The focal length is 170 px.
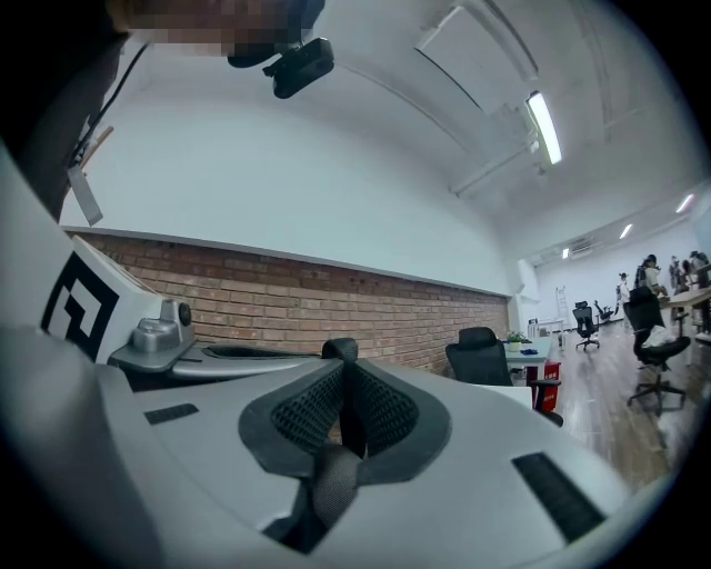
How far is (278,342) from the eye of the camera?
2.588ft

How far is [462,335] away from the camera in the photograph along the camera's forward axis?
3.841ft

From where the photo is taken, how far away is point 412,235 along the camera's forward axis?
49.56 inches

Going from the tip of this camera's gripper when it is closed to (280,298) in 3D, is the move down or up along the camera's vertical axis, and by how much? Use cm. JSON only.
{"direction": "down", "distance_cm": 4.4}

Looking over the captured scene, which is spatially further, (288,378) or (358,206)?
(358,206)

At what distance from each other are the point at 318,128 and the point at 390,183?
771 millimetres

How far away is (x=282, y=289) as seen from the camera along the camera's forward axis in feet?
2.839

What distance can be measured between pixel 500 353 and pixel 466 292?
820mm

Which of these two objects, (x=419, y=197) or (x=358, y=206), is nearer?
(x=358, y=206)

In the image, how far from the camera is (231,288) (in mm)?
746

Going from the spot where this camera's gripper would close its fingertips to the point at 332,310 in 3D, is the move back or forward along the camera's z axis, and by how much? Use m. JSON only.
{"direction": "forward", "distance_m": 0.856}

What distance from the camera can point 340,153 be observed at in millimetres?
1123

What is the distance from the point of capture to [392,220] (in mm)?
1187

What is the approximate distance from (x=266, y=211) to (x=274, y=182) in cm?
20.7

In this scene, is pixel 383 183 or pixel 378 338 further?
pixel 383 183

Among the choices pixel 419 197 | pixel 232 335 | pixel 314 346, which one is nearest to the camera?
pixel 232 335

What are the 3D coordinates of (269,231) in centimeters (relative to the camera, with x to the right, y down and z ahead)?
(-39.9, -23.7, 76.6)

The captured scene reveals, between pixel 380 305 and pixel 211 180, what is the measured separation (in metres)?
1.260

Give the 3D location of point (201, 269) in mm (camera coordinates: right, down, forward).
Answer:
(-756, -53, 690)

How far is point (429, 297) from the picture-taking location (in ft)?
4.505

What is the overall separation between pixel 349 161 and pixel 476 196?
2.438m

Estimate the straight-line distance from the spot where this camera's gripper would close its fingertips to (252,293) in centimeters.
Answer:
84.2

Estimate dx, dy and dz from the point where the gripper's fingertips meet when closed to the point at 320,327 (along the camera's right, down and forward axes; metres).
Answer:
(-0.160, 0.210, 0.800)

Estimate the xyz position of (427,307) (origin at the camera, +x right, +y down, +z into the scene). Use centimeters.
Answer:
(64.2, 23.0, 133.3)

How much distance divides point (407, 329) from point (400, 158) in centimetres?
169.2

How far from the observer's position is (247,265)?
806 mm

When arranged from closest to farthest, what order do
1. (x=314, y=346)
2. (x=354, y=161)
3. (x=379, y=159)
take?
(x=314, y=346) → (x=354, y=161) → (x=379, y=159)
